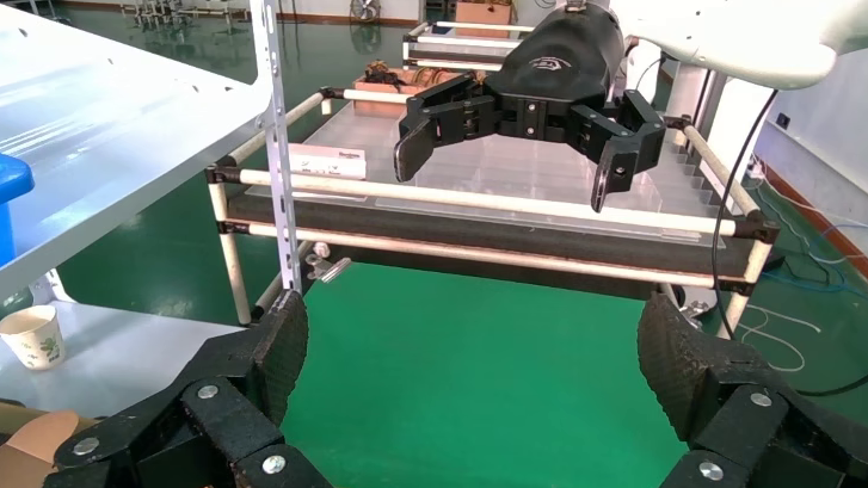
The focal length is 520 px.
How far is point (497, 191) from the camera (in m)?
1.081
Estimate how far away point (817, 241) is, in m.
2.706
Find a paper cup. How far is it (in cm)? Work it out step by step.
Location: (30, 327)
Endpoints: (23, 309), (37, 369)
Size in pixels = √((37 - 23)² + (369 - 309)²) = 62 px
Real size ≈ 9.4 cm
Distance from the camera = focal length × real size / size in pixels = 520 × 9.4 / 62 = 78.8 cm
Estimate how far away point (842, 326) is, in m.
2.112
